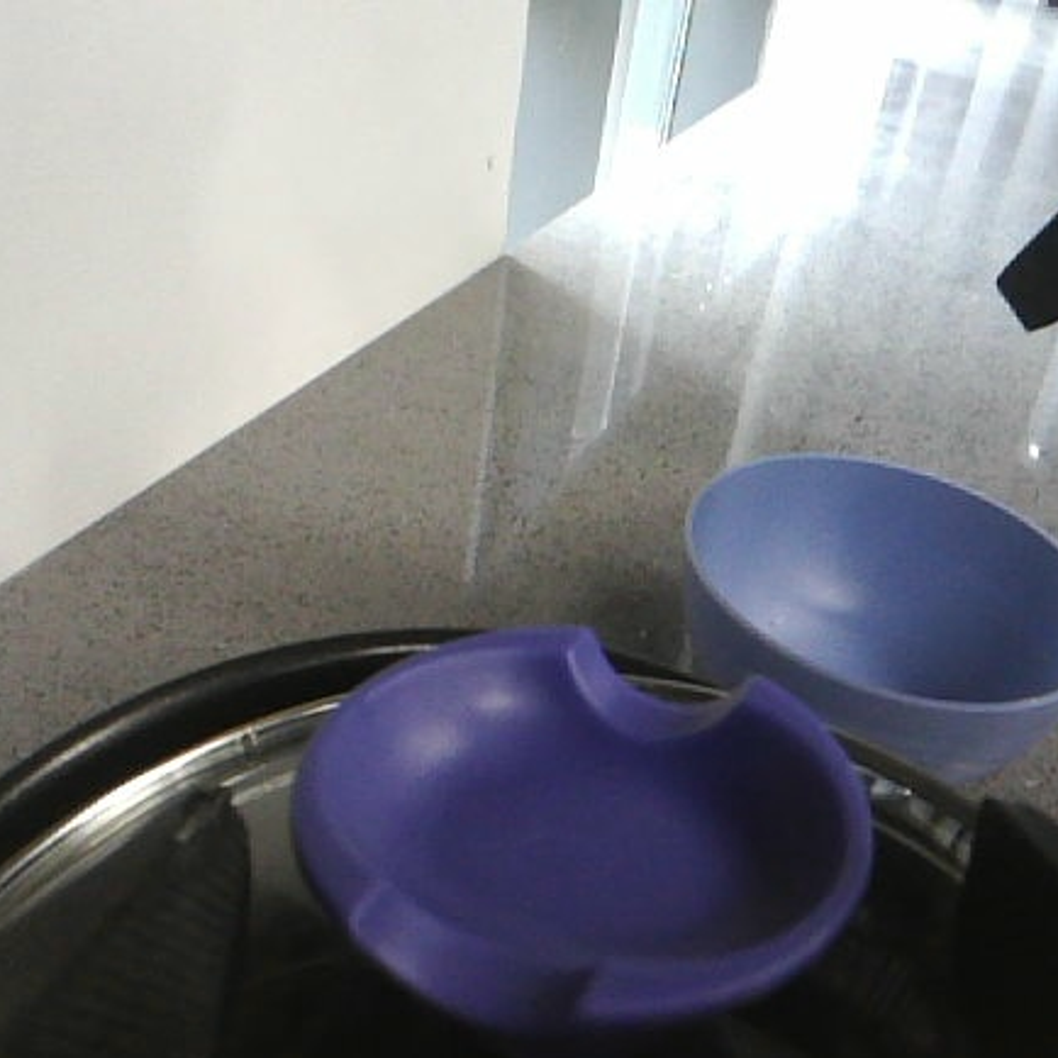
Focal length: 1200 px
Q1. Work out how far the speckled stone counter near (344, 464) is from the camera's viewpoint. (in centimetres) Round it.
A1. 53 cm or so.

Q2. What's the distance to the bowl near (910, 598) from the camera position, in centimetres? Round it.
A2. The camera is 49 cm from the bowl near (910, 598).

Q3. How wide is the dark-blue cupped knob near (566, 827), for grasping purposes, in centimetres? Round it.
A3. Maybe 6 cm.

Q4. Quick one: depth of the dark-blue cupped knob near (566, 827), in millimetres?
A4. The dark-blue cupped knob near (566, 827) sits about 134 mm away.

